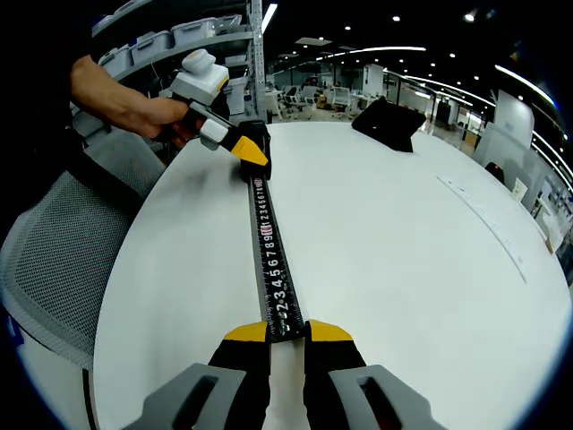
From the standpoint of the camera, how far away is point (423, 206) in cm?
22.9

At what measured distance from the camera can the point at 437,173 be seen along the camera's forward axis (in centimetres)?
32.6

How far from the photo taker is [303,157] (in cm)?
33.7

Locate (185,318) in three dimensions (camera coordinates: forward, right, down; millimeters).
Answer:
(124, -82, 72)

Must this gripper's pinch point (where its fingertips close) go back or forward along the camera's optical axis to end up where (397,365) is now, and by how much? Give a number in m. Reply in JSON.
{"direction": "back", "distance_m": 0.032}

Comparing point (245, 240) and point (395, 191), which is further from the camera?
point (395, 191)

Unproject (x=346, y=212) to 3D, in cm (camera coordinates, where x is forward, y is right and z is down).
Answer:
(21.6, 6.8, -1.9)

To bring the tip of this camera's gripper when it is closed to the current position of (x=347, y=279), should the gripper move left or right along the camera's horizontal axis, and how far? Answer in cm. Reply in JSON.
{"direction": "right", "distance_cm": 4.6}

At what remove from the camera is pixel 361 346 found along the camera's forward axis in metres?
0.110

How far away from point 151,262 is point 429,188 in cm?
42.9

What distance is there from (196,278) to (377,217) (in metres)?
0.206

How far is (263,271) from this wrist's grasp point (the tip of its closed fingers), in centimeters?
4.1

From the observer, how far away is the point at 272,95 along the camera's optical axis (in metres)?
3.001

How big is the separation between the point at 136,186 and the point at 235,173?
0.663ft

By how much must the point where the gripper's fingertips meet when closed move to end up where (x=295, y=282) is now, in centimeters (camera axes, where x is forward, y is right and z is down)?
(2.6, 0.1, -1.7)

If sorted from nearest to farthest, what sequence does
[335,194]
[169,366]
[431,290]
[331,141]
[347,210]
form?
[169,366], [431,290], [347,210], [335,194], [331,141]

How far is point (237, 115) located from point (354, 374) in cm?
130.9

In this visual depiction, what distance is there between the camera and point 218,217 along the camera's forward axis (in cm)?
21.3

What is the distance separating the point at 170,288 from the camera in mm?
142

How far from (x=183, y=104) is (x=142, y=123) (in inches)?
2.58

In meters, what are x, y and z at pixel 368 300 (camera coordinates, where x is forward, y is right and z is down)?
(0.136, 0.064, 0.058)

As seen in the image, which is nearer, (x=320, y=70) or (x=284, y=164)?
(x=284, y=164)

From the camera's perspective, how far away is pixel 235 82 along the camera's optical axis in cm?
84.3

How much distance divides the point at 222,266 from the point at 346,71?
5982mm

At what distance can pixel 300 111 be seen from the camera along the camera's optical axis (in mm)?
3761

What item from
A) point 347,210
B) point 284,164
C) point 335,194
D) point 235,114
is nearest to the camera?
point 347,210

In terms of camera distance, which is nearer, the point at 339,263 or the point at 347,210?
the point at 339,263
